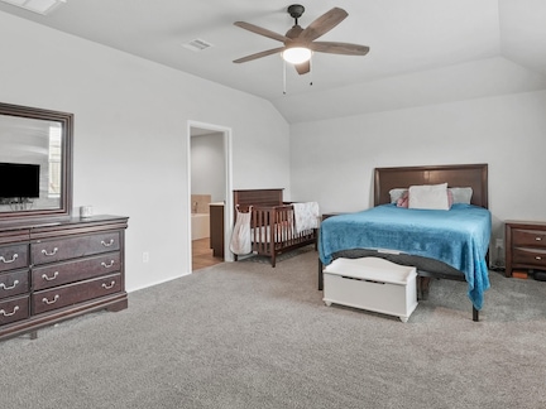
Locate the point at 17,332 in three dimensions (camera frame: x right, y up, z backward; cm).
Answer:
(-189, -94, -262)

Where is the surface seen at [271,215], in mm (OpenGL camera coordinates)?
(-19, -142, -4843)

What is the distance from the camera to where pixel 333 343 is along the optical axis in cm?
253

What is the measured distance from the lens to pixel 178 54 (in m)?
3.83

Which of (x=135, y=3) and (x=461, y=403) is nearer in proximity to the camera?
(x=461, y=403)

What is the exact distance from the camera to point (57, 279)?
2866 mm

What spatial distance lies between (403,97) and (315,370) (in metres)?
4.30

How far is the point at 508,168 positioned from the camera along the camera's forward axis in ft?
15.1

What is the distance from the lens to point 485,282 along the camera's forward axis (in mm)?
2823

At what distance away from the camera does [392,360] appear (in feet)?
7.47

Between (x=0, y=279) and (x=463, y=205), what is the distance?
16.7 feet

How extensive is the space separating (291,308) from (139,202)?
211 centimetres

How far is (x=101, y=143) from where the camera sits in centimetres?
358

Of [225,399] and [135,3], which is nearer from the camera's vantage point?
[225,399]

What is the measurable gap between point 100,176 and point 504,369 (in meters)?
3.79

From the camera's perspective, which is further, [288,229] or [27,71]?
[288,229]

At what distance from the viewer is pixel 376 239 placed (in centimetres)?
333

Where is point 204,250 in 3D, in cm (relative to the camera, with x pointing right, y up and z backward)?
(-122, -81, -616)

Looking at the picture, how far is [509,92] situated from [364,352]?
4.23 meters

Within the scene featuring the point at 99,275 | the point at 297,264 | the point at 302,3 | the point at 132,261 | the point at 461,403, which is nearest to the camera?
the point at 461,403

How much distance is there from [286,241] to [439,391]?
3347mm

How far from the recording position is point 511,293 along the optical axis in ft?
11.5

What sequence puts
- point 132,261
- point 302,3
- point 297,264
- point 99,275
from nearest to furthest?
point 302,3
point 99,275
point 132,261
point 297,264
